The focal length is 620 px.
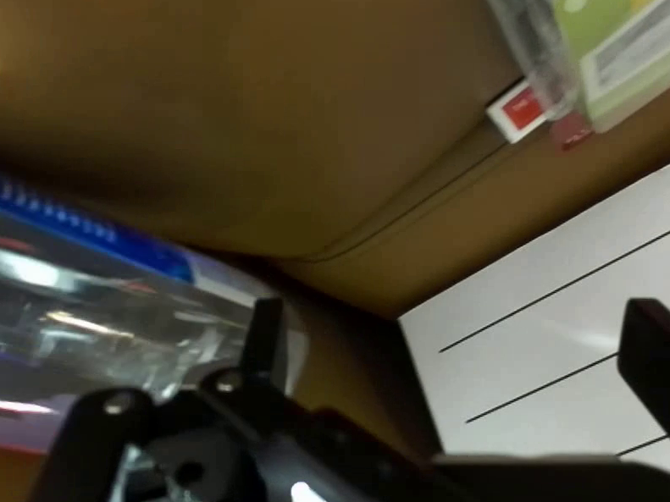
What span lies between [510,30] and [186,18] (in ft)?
0.305

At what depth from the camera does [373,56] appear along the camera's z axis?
180 millimetres

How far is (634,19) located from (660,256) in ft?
0.523

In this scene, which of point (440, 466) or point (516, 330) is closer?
point (440, 466)

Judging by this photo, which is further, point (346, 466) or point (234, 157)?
point (234, 157)

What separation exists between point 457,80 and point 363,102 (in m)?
0.036

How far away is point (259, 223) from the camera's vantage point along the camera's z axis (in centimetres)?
25.5

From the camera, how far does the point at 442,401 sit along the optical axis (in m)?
0.333

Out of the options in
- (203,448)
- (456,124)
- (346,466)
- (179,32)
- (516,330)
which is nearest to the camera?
(346,466)

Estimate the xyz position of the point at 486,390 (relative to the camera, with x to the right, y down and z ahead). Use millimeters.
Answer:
(79, 73, 320)

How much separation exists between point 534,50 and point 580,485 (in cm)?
13.0

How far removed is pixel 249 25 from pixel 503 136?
143 millimetres

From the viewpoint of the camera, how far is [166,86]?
16.3cm

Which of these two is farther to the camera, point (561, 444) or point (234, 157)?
point (561, 444)

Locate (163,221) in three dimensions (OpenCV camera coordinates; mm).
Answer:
(-62, -11, 226)

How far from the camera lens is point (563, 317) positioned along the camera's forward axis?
30.7 centimetres

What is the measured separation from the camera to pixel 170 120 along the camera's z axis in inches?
6.88

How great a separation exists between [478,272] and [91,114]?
0.235 m

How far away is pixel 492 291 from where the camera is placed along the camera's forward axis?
1.087ft

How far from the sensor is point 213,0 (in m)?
0.144

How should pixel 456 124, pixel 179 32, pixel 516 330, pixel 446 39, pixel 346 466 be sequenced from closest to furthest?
pixel 346 466
pixel 179 32
pixel 446 39
pixel 456 124
pixel 516 330

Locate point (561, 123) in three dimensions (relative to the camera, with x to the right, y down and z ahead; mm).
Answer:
(90, -51, 248)

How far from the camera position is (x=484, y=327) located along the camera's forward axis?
1.082ft
